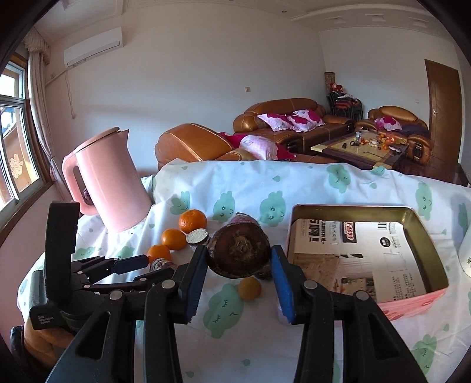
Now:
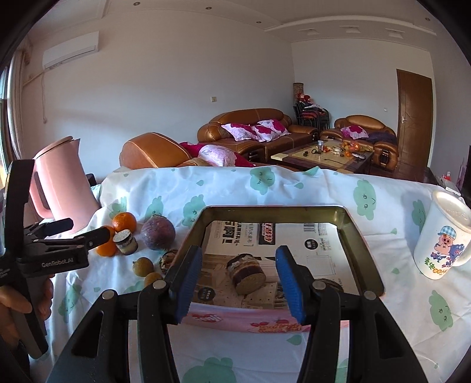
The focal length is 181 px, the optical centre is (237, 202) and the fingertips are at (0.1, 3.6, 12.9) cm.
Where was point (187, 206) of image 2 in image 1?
[265, 202]
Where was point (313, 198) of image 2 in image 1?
[385, 198]
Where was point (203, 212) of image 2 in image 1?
[293, 211]
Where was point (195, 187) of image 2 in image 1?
[271, 183]
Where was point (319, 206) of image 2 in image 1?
[393, 206]
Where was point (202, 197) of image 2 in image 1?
[281, 194]
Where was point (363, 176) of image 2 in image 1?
[421, 178]
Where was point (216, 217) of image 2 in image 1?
[302, 216]
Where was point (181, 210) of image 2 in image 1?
[258, 206]
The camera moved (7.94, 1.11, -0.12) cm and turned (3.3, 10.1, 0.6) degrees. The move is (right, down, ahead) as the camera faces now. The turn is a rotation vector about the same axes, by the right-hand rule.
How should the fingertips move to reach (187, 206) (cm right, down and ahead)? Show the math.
Same point in image 1: (265, 202)
Lens distortion: small
Without the rotation = (265, 202) rotated by (-3.3, -10.1, -0.6) degrees = (233, 212)
Shift in x = 233 - 187 = 46 px
Pixels from centre = 233 - 237 = -4 px
Depth = (focal length * move right - pixels from centre * move ahead) / shift = (181 * 7.94 - (-4) * (-0.12)) / 46 = (1437.14 - 0.48) / 46 = 1436.66 / 46 = 31.2 cm
Right of the camera: about -8.8 cm
Down from the camera: about 0.6 cm
From the fingertips = (right, down, depth) - fingertips = (-8.8, 0.6, 31.2) - (0.1, 3.6, 12.9) = (-8.9, -3.0, 18.3) cm
If I closed now, would that point be between the fingertips? no
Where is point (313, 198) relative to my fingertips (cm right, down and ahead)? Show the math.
Same point in image 1: (385, 198)
Lens distortion: too large to triangulate
Depth: about 25.6 cm
Right of the camera: about 11.5 cm
Down from the camera: about -0.7 cm
From the fingertips = (right, down, depth) - fingertips = (11.5, -0.7, 25.6) - (0.1, 3.6, 12.9) = (11.4, -4.3, 12.7) cm
If I closed now, would that point be between the fingertips? no
